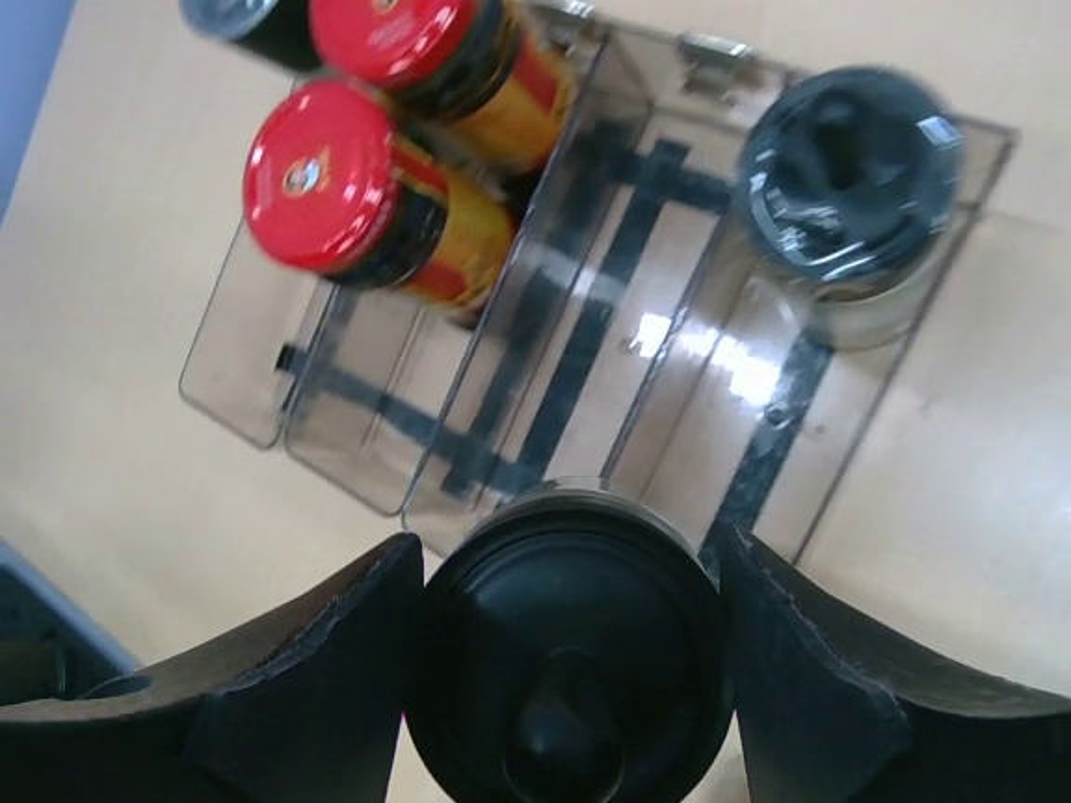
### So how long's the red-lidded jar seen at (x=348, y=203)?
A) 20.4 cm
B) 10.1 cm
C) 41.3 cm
B

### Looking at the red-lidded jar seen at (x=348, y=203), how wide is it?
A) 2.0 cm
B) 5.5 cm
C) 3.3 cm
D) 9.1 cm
B

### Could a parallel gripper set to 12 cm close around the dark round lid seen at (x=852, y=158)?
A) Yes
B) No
A

